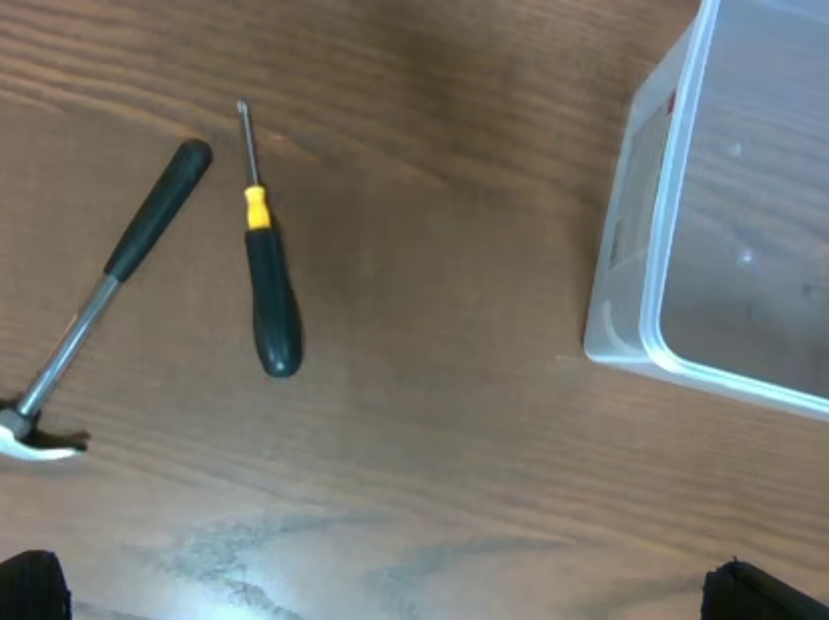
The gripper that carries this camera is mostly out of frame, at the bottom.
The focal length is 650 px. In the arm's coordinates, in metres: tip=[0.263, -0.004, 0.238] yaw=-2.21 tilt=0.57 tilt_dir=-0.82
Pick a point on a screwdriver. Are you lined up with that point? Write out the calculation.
Screwdriver: at (278, 324)
Where the gripper would land: (331, 472)
Error right in the image ≈ -0.029 m
Error up in the image ≈ 0.076 m
Image right, in the arm's axes = (cos(yaw), sin(yaw)) = (cos(-2.21), sin(-2.21)) = (-0.597, -0.803)
Image up, in the arm's axes = (-sin(yaw), cos(yaw)) = (0.803, -0.597)
Move = error right * image right + error up * image up = -0.029 * (-0.597, -0.803) + 0.076 * (0.803, -0.597) = (0.078, -0.022) m
Target = tip + move = (0.263, -0.004) + (0.078, -0.022) = (0.341, -0.026) m
Distance to move = sqrt(0.078^2 + (-0.022)^2) = 0.081 m
Lined up (within 0.02 m)? 0.081 >= 0.02, so no
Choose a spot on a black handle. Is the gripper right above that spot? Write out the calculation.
Black handle: at (185, 171)
Where the gripper would land: (331, 472)
Error right in the image ≈ -0.079 m
Error up in the image ≈ 0.155 m
Image right, in the arm's axes = (cos(yaw), sin(yaw)) = (cos(-2.21), sin(-2.21)) = (-0.597, -0.803)
Image up, in the arm's axes = (-sin(yaw), cos(yaw)) = (0.803, -0.597)
Move = error right * image right + error up * image up = -0.079 * (-0.597, -0.803) + 0.155 * (0.803, -0.597) = (0.172, -0.029) m
Target = tip + move = (0.263, -0.004) + (0.172, -0.029) = (0.435, -0.033) m
Distance to move = sqrt(0.172^2 + (-0.029)^2) = 0.174 m
Lined up (within 0.02 m)? 0.174 >= 0.02, so no
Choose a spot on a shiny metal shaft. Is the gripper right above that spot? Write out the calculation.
Shiny metal shaft: at (33, 400)
Where the gripper would land: (331, 472)
Error right in the image ≈ -0.150 m
Error up in the image ≈ 0.036 m
Image right, in the arm's axes = (cos(yaw), sin(yaw)) = (cos(-2.21), sin(-2.21)) = (-0.597, -0.803)
Image up, in the arm's axes = (-sin(yaw), cos(yaw)) = (0.803, -0.597)
Move = error right * image right + error up * image up = -0.150 * (-0.597, -0.803) + 0.036 * (0.803, -0.597) = (0.118, 0.099) m
Target = tip + move = (0.263, -0.004) + (0.118, 0.099) = (0.381, 0.095) m
Distance to move = sqrt(0.118^2 + 0.099^2) = 0.154 m
Lined up (within 0.02 m)? 0.154 >= 0.02, so no
